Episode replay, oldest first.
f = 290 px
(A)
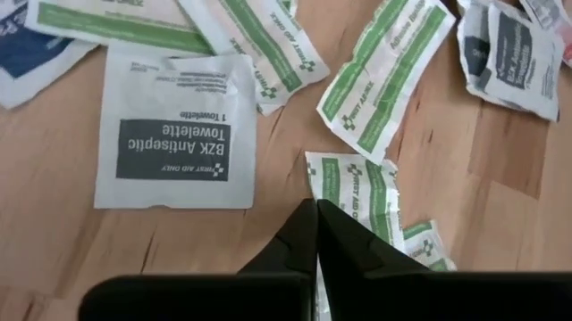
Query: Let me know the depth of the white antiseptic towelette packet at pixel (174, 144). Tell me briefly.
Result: 4.0 inches, roughly.
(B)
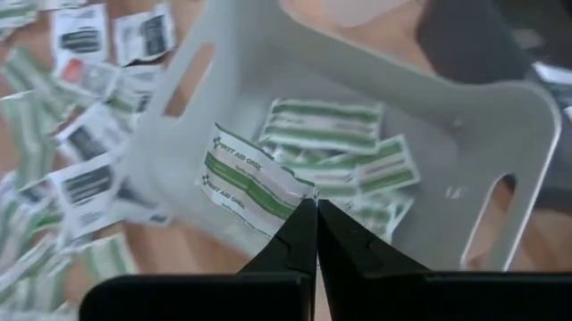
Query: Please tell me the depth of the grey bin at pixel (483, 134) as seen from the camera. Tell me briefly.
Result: I'd estimate 7.2 inches.
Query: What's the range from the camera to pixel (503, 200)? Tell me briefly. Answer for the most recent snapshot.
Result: It's roughly 8.3 inches from the lens.
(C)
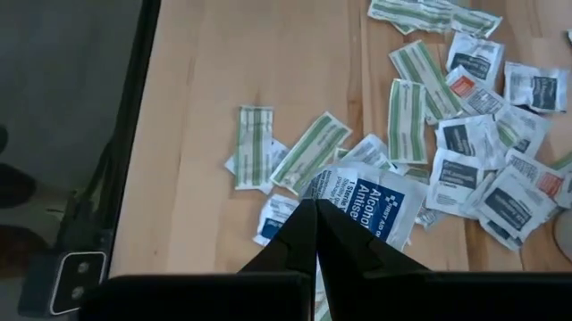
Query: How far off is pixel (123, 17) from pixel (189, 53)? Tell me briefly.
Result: I'd say 3.9 inches.
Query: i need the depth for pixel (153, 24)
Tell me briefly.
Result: Pixel (153, 24) sits about 13.1 inches away.
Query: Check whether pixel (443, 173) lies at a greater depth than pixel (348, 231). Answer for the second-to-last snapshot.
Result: yes
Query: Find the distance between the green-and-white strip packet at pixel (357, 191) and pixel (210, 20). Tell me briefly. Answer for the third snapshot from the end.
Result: It's about 3.5 inches.
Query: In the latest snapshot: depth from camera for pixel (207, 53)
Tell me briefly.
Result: 12.5 inches.
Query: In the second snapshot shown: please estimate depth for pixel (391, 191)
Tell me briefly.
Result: About 8.0 inches.
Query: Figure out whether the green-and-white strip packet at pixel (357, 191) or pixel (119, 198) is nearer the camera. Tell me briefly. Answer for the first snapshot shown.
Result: That would be pixel (119, 198).
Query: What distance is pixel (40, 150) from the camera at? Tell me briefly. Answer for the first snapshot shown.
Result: Roughly 3.7 inches from the viewpoint.
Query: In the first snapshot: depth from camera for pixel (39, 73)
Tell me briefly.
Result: That's 3.7 inches.
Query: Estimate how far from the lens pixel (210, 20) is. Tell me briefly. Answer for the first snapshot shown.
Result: 4.3 inches from the camera.
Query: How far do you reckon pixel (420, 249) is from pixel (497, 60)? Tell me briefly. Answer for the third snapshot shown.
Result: About 8.3 inches, straight-line.
